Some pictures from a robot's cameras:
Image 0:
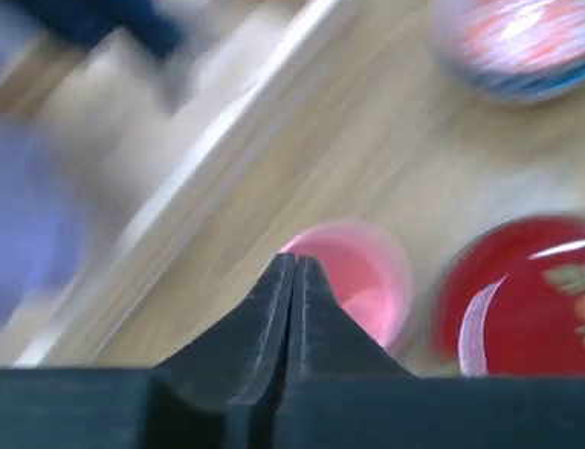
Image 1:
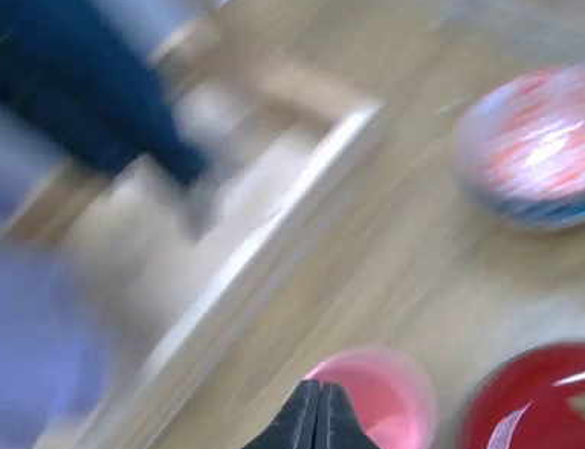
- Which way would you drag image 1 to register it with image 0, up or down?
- Up.
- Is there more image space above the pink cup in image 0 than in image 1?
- No.
